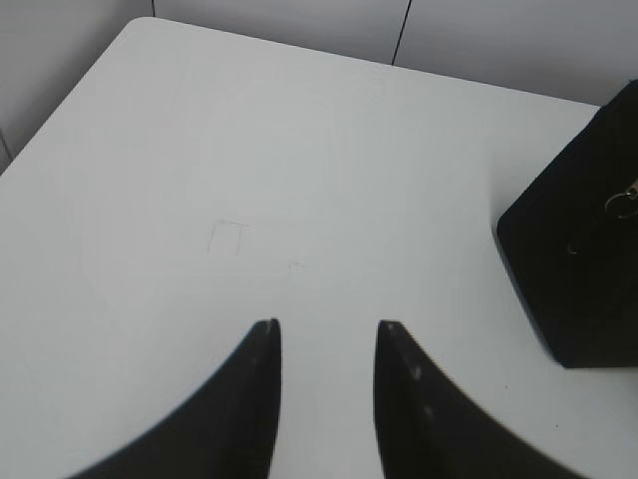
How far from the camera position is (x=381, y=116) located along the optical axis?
0.631 metres

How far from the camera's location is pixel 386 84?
68.7cm

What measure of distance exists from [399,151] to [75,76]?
410mm

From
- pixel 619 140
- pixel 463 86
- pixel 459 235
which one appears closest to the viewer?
pixel 619 140

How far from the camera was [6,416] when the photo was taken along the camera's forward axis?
0.329m

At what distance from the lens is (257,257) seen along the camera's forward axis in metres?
0.445

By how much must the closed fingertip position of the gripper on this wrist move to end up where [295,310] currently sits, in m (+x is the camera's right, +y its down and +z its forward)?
(-0.024, 0.039, 0.294)

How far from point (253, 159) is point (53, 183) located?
7.72 inches

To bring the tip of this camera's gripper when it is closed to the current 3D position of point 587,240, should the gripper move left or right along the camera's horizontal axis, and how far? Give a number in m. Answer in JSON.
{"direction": "right", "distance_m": 0.203}

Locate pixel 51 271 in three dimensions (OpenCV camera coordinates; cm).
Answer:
(-22.2, 3.8, 40.5)

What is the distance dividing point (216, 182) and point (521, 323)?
0.320m

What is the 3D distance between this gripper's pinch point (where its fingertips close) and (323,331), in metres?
0.288

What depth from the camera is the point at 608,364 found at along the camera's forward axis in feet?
1.316

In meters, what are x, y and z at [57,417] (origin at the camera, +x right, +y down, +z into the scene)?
(-0.179, 0.129, 0.333)

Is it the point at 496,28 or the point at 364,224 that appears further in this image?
the point at 496,28

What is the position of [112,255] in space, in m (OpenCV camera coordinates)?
(-0.180, 0.026, 0.424)

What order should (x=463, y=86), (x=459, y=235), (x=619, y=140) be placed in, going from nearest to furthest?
(x=619, y=140) → (x=459, y=235) → (x=463, y=86)

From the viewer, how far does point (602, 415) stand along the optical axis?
14.95 inches

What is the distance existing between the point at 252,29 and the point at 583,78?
1.684 feet

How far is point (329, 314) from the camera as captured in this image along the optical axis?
414 millimetres

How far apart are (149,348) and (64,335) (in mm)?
63

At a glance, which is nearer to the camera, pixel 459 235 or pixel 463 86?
pixel 459 235

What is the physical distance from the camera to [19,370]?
35.0cm

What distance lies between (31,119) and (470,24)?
0.599 metres

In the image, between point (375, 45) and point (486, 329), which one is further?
point (375, 45)

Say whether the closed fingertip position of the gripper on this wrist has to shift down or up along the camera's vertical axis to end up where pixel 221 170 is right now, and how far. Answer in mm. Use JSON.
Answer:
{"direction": "up", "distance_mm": 91}

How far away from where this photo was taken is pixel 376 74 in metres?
0.701
